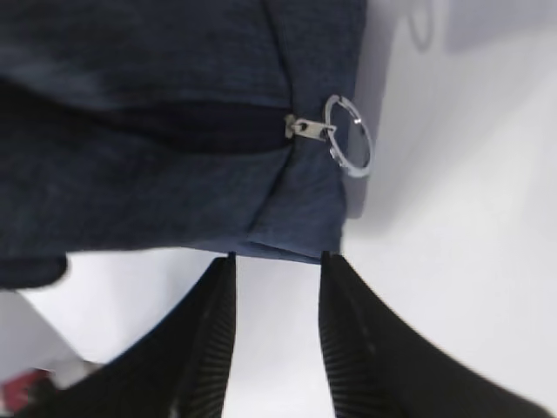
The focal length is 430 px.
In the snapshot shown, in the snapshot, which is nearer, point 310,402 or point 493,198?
point 493,198

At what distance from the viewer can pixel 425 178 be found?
19.8 centimetres

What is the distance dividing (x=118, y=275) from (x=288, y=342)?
190mm

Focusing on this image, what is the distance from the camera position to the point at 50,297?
48.8 cm

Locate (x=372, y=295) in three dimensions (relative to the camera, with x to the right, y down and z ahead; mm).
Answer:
(20, 22, 93)

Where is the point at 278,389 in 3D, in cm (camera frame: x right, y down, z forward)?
(-0.2, 12.9, 28.2)

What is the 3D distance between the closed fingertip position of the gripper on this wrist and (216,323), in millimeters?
36

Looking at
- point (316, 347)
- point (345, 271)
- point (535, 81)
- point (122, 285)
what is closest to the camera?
point (345, 271)

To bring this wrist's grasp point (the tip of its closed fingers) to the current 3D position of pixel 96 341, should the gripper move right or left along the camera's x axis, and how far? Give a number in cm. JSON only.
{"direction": "left", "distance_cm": 18.6}

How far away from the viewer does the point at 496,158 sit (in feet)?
0.584

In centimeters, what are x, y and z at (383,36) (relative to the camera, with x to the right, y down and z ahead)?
(4.8, -7.3, 19.9)

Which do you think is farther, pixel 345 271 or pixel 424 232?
pixel 424 232

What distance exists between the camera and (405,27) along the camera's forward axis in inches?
7.59

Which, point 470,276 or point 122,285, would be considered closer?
point 470,276

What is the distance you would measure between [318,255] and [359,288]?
0.091 meters

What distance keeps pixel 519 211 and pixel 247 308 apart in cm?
17.9

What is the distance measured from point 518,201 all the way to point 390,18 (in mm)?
97

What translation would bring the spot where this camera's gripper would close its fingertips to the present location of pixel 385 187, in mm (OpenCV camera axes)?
(53, -28, 89)

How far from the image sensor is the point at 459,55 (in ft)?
0.595

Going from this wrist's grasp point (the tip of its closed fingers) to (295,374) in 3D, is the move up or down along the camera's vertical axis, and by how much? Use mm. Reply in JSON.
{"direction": "down", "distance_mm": 89}

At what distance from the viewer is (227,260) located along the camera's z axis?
11.0 centimetres

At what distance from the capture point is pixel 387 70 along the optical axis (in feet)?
0.660

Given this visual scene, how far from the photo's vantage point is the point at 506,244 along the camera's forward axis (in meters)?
0.181

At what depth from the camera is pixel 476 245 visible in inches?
7.44

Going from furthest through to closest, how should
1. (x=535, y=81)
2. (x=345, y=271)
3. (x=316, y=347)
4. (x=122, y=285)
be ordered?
1. (x=122, y=285)
2. (x=316, y=347)
3. (x=535, y=81)
4. (x=345, y=271)

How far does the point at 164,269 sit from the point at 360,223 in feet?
0.605
